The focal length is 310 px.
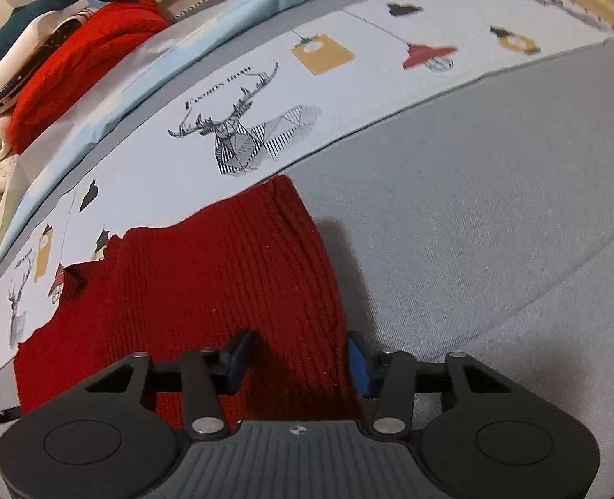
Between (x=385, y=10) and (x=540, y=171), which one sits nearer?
(x=540, y=171)

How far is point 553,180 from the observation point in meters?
0.176

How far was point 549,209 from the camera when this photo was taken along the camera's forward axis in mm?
170

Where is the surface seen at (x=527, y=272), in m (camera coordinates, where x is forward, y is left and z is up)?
(0.161, -0.142, -0.013)

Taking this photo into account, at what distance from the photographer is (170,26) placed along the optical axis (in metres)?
0.561

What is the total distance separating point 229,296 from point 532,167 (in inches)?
9.35

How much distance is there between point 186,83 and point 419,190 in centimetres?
46.9

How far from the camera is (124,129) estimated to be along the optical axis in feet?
1.630

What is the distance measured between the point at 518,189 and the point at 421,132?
9.6 cm

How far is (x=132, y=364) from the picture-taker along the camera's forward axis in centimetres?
7.5

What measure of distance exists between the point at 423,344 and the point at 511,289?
0.067m

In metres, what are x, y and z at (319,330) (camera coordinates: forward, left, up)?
(0.140, -0.006, -0.037)

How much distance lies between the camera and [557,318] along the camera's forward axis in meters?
0.141

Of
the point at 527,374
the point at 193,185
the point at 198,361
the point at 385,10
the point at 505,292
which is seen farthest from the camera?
the point at 385,10

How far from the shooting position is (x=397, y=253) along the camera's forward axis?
20.1 cm

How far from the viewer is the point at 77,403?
50 mm

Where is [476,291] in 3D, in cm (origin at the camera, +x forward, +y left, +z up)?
(17.0, -10.6, -2.5)

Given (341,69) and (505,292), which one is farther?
(341,69)

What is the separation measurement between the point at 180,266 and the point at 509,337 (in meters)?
0.210

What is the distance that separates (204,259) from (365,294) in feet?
0.344

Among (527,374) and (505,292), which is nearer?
(527,374)

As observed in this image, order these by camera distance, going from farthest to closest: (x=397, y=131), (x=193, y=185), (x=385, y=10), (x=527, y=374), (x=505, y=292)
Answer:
(x=385, y=10) > (x=193, y=185) > (x=397, y=131) > (x=505, y=292) > (x=527, y=374)

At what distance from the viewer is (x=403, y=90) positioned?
268mm
